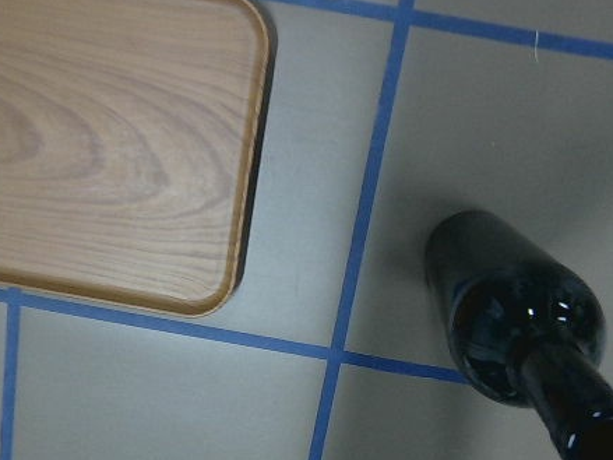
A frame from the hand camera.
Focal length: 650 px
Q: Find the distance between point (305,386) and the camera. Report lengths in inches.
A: Point (305,386) sits about 19 inches away.
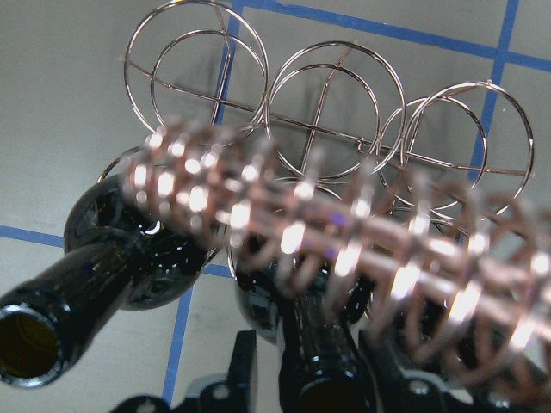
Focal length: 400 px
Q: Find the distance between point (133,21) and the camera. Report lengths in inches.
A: Point (133,21) sits about 13 inches away.
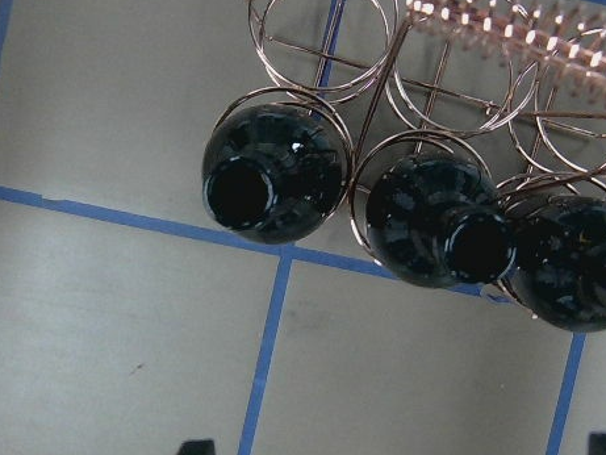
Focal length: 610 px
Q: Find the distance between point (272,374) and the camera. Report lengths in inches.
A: Point (272,374) sits about 19 inches away.
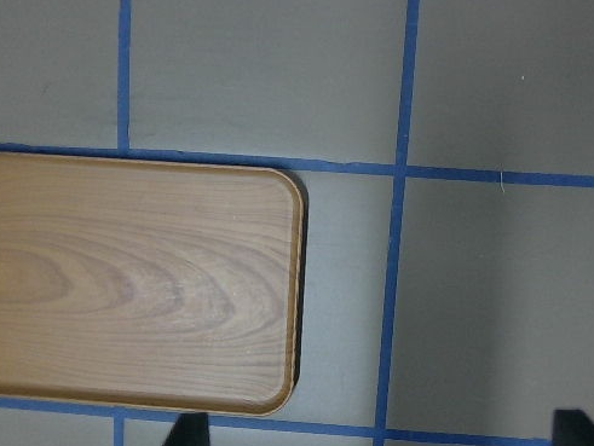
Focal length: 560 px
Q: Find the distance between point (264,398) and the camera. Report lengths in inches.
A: Point (264,398) sits about 20 inches away.
